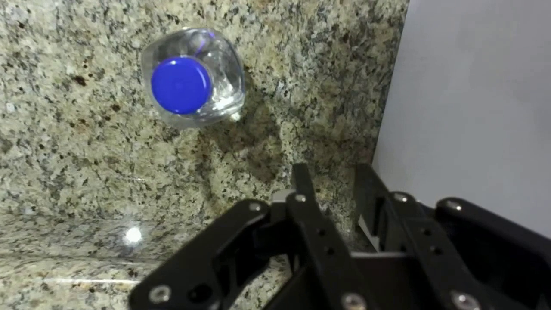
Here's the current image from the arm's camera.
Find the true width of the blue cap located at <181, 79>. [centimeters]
3.0 cm
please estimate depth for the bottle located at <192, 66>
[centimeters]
16.2 cm
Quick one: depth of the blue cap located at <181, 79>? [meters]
0.163 m
